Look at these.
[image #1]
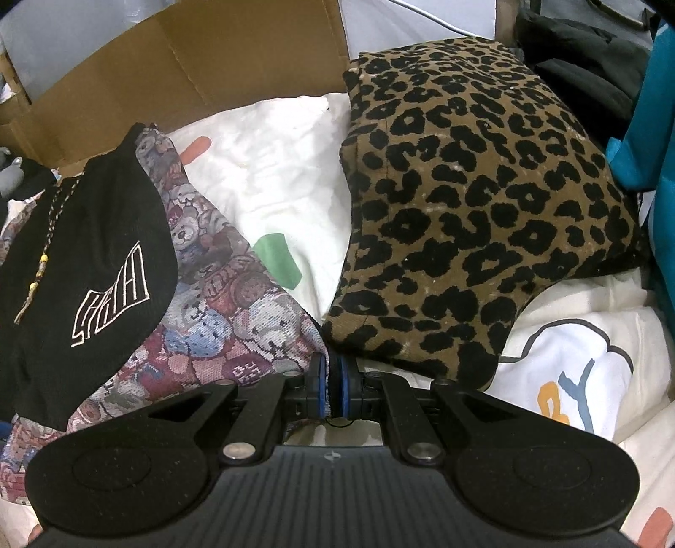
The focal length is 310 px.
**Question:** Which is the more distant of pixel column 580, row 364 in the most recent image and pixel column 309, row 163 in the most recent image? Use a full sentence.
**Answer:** When pixel column 580, row 364 in the most recent image and pixel column 309, row 163 in the most recent image are compared by camera distance, the farther is pixel column 309, row 163 in the most recent image.

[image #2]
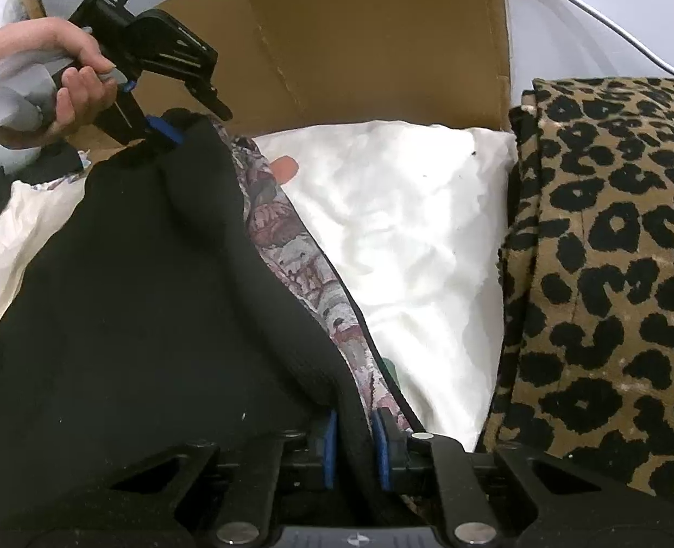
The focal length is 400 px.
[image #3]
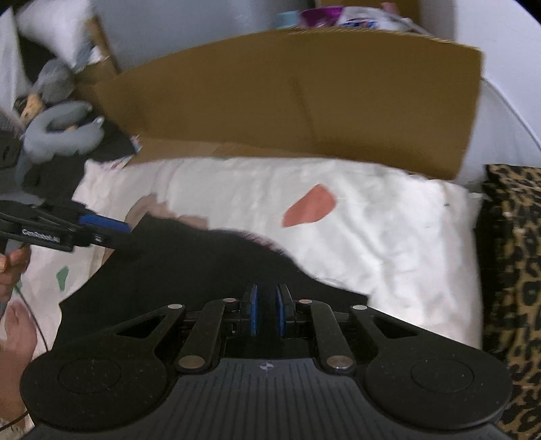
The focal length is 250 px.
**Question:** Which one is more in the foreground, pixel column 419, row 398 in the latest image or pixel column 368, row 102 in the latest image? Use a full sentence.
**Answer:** Between pixel column 419, row 398 in the latest image and pixel column 368, row 102 in the latest image, the one closer to the camera is pixel column 419, row 398 in the latest image.

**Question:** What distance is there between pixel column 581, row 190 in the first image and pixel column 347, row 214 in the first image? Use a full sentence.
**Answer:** distance from pixel column 581, row 190 in the first image to pixel column 347, row 214 in the first image is roughly 168 mm

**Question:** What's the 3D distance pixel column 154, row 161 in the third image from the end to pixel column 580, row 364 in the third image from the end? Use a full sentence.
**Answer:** A straight line from pixel column 154, row 161 in the third image from the end to pixel column 580, row 364 in the third image from the end would be 439 mm long.

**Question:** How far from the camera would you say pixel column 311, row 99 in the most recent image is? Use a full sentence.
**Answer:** Pixel column 311, row 99 in the most recent image has a depth from the camera of 327 mm.

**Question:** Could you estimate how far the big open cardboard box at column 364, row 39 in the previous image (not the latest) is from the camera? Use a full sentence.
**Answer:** The z-distance from the camera to the big open cardboard box at column 364, row 39 in the previous image (not the latest) is 331 mm.

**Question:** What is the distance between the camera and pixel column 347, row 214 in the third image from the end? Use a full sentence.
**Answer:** Looking through the camera, pixel column 347, row 214 in the third image from the end is about 228 mm away.

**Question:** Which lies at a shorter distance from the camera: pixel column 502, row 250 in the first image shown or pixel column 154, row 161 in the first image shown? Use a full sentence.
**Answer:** Of the two, pixel column 502, row 250 in the first image shown and pixel column 154, row 161 in the first image shown, the one nearest the camera is pixel column 502, row 250 in the first image shown.

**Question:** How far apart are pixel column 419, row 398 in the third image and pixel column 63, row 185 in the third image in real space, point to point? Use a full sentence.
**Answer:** A straight line from pixel column 419, row 398 in the third image to pixel column 63, row 185 in the third image would be 683 mm long.

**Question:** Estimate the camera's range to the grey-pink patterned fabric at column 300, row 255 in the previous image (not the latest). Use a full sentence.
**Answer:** Relative to the camera, the grey-pink patterned fabric at column 300, row 255 in the previous image (not the latest) sits at a depth of 256 mm.

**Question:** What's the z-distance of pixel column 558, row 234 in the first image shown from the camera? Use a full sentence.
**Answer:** Along the camera's viewing axis, pixel column 558, row 234 in the first image shown is 151 mm out.

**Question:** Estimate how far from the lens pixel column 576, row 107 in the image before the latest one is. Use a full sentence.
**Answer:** The scene depth at pixel column 576, row 107 in the image before the latest one is 191 mm.

